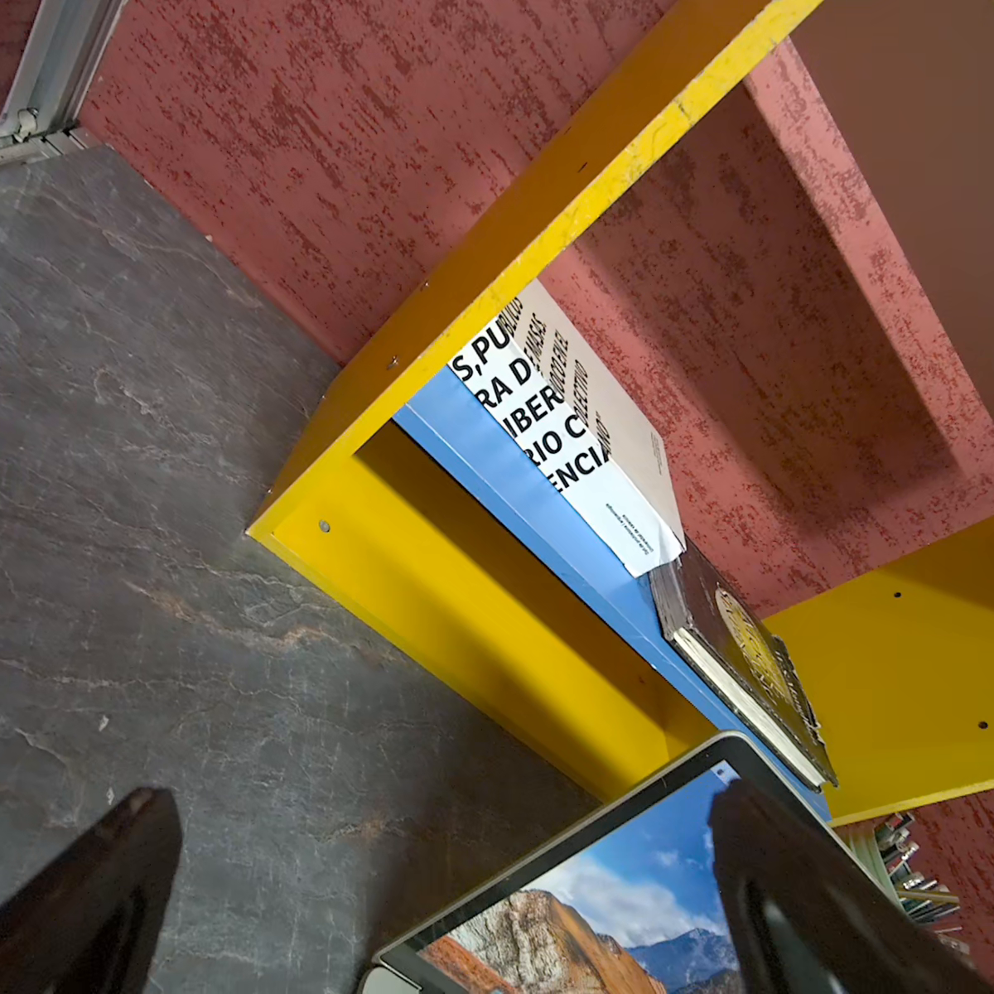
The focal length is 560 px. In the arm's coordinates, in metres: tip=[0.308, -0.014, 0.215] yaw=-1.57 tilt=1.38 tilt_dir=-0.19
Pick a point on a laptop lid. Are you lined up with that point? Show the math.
Laptop lid: pixel (581, 931)
Going straight down, the gripper lands at: (21, 983)
Gap right in the picture ≈ 0.201 m
Gap up in the picture ≈ 0.028 m
Picture right, in the arm's axes = (cos(yaw), sin(yaw)) = (cos(-1.57), sin(-1.57)) = (0.001, -1.000)
Picture up, in the arm's axes = (-sin(yaw), cos(yaw)) = (1.000, 0.001)
Move = gap right × picture right + gap up × picture up = 0.201 × (0.001, -1.000) + 0.028 × (1.000, 0.001) = (0.028, -0.201) m
Target = tip + move = (0.308, -0.014) + (0.028, -0.201) = (0.336, -0.215) m
Distance to move = √(0.028² + (-0.201)²) = 0.203 m
Lined up (within 0.02 m)? 0.203 ≥ 0.02, so no
